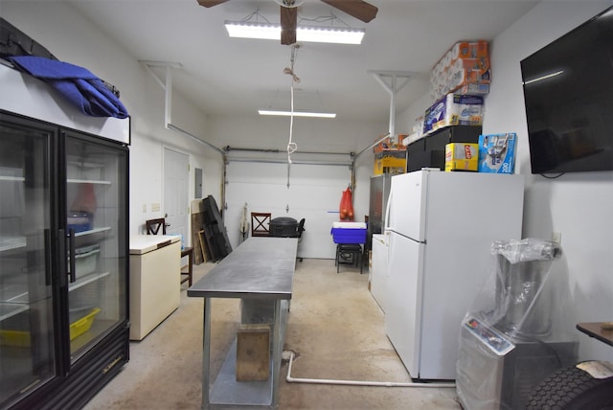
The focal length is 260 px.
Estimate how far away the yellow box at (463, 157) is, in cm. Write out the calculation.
Opposite edges: (444, 157), (478, 157)
Actual size ≈ 26.5 cm
Size in pixels = 478 − 444 = 34 px
Distance = focal length × actual size / size in pixels = 260 × 26.5 / 34 = 202.6 cm
